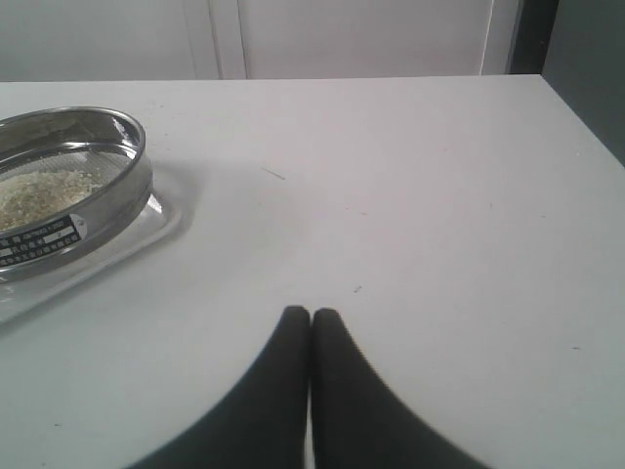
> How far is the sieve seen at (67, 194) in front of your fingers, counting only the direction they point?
Something like 342 millimeters.
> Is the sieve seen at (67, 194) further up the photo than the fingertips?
Yes.
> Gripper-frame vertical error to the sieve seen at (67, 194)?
Move the gripper 76 millimeters down.
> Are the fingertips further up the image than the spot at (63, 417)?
Yes.
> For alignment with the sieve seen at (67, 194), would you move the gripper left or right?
It's left for the sieve seen at (67, 194).
